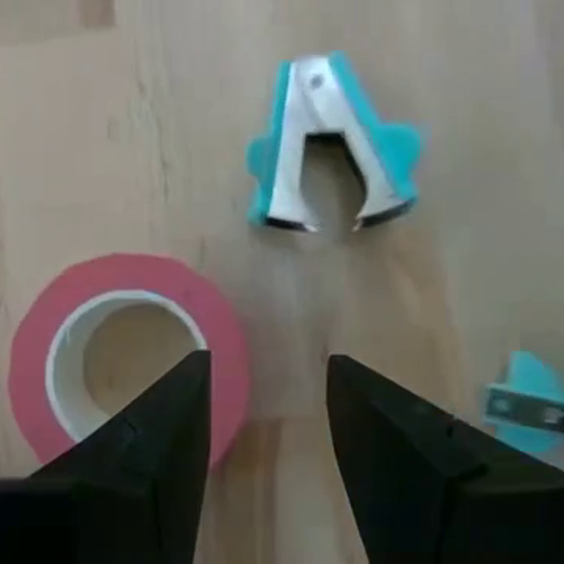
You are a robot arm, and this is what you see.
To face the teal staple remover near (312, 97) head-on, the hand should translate 1.4 cm right and 5.7 cm up.
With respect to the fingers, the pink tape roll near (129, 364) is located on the left.
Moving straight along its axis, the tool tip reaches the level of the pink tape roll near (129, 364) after 3.6 cm.
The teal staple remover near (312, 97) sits 14.0 cm from the camera.
